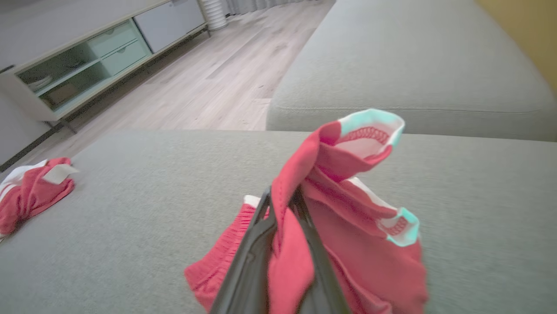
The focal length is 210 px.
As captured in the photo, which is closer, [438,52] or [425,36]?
[438,52]

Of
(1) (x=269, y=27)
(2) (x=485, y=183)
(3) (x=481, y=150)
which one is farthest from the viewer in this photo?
(1) (x=269, y=27)

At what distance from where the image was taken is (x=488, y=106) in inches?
13.41

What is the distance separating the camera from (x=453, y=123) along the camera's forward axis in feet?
1.187

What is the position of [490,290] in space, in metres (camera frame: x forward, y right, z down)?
(0.150, 0.158, 0.086)

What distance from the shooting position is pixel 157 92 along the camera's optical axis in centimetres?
173.7

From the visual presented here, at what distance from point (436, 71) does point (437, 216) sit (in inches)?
13.71

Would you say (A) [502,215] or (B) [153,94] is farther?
(B) [153,94]

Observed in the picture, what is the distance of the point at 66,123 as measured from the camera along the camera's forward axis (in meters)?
1.546

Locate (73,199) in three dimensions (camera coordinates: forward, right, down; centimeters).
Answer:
(34.9, -34.6, 4.3)

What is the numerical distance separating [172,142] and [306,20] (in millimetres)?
2369

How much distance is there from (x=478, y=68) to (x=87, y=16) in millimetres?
2754

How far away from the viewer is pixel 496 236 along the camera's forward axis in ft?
0.571

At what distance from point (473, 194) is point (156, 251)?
338 mm

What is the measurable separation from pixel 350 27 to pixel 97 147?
0.760m

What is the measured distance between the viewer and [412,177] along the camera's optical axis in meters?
0.235

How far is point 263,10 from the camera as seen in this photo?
3.082 meters

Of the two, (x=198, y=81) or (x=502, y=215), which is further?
(x=198, y=81)

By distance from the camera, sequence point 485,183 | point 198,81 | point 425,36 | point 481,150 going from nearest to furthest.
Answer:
point 485,183, point 481,150, point 425,36, point 198,81

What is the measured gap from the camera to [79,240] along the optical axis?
0.917 feet

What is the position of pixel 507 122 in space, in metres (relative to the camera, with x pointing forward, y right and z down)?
(0.336, 0.379, -0.085)

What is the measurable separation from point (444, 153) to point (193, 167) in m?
0.342

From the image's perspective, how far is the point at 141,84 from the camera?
1.985 metres
